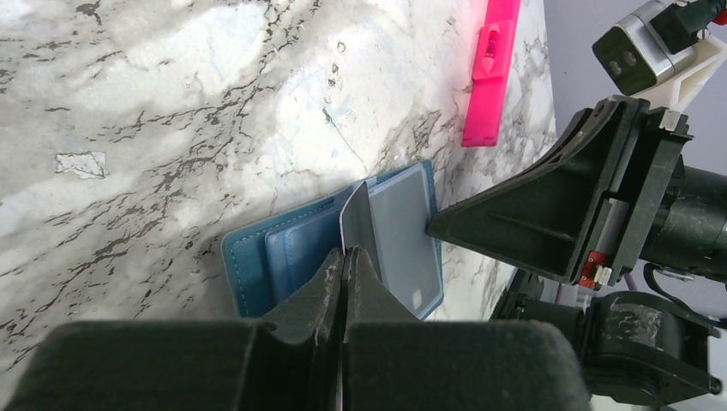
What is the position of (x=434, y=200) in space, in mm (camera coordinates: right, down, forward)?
(44, -6, 241)

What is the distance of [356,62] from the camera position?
18.7 cm

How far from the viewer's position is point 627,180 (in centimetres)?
18.8

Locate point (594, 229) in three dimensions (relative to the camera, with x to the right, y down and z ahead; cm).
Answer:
(11.7, 1.0, 18.9)

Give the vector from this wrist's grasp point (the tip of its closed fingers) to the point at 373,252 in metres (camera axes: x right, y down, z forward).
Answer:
(0.010, 0.002, 0.038)

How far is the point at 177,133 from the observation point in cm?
12.2

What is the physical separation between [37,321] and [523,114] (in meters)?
0.414

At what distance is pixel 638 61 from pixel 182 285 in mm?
255

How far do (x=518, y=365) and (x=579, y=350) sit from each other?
0.357 m

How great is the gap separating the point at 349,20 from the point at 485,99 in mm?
143

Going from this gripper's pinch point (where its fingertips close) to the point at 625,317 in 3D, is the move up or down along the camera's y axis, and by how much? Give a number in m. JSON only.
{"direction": "down", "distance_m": 0.072}

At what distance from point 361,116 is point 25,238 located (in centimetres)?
14.1

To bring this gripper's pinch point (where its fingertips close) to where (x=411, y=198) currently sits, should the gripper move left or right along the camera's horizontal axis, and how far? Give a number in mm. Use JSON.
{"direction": "right", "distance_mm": 34}

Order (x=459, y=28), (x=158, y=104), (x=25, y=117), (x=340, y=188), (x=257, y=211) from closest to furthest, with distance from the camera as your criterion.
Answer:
(x=25, y=117)
(x=158, y=104)
(x=257, y=211)
(x=340, y=188)
(x=459, y=28)

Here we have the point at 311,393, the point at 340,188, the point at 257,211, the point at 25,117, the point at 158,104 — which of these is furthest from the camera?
the point at 340,188

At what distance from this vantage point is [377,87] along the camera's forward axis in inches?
7.93

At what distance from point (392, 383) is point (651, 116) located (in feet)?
0.686

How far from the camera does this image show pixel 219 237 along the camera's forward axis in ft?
0.445

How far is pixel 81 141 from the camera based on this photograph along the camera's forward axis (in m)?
0.102

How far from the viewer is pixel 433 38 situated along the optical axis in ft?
0.802

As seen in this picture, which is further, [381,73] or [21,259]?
[381,73]

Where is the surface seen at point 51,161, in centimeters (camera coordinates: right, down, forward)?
(-8.4, -1.3, 9.7)

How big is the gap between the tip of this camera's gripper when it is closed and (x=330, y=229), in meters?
0.018

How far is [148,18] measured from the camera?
113 millimetres

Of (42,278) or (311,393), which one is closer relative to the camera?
(311,393)

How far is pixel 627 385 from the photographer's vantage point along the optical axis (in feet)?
0.940

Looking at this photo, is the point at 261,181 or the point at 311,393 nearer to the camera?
the point at 311,393
